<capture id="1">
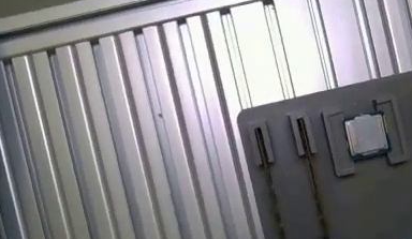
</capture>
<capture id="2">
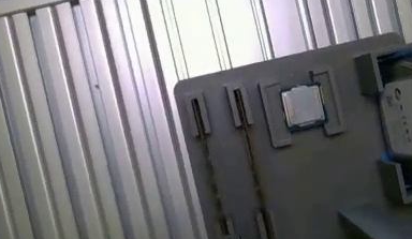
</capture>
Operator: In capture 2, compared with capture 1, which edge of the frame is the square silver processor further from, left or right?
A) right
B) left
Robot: A
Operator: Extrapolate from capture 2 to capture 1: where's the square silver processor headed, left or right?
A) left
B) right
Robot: B
